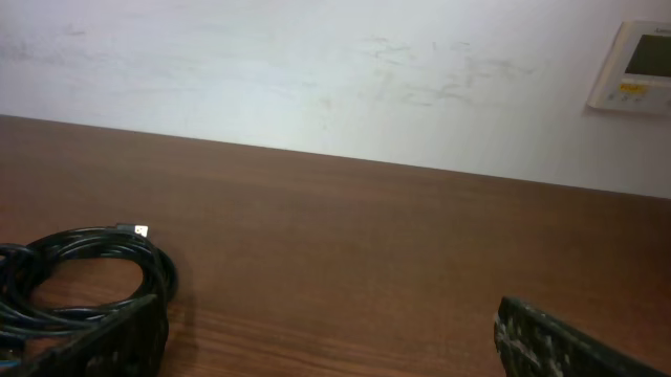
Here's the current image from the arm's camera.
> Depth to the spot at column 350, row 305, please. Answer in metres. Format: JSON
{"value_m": 0.324}
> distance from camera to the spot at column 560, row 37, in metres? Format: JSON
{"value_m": 0.508}
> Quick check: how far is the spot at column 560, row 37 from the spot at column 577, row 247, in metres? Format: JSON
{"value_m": 0.314}
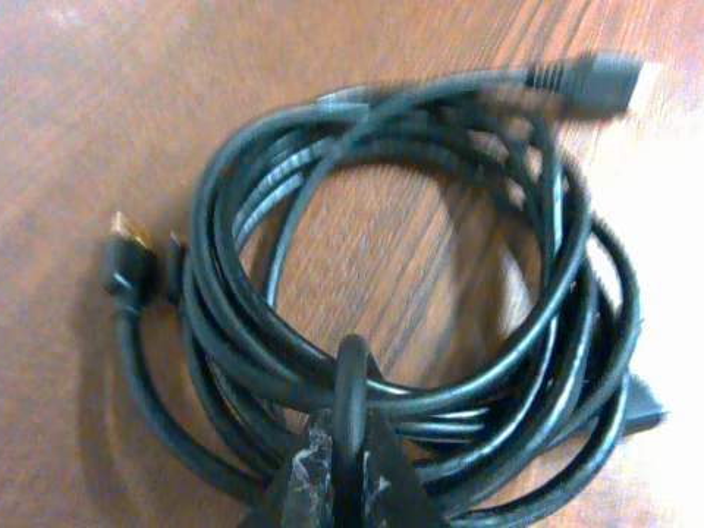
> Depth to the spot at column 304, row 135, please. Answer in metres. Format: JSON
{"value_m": 0.172}
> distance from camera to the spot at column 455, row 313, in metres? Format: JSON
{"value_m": 0.156}
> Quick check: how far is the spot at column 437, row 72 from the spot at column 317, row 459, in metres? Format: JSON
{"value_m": 0.183}
